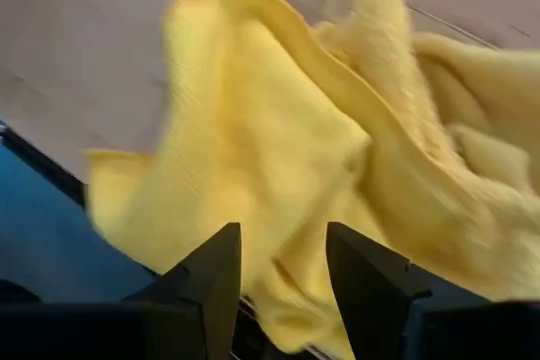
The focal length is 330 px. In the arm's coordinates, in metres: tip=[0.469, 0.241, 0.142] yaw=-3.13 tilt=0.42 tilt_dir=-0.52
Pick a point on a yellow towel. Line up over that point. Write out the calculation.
Yellow towel: at (262, 171)
Going straight down, the gripper lands at: (314, 206)
Gap right in the image ~ -0.025 m
Gap up in the image ~ 0.016 m
Image right, in the arm's axes = (cos(yaw), sin(yaw)) = (cos(-3.13), sin(-3.13)) = (-1.000, -0.012)
Image up, in the arm's axes = (-sin(yaw), cos(yaw)) = (0.012, -1.000)
Move = gap right * image right + gap up * image up = -0.025 * (-1.000, -0.012) + 0.016 * (0.012, -1.000) = (0.025, -0.016) m
Target = tip + move = (0.469, 0.241) + (0.025, -0.016) = (0.494, 0.225) m
Length of the move = sqrt(0.025**2 + (-0.016)**2) = 0.030 m
Already lined up (within 0.02 m)? 0.030 >= 0.02, so no
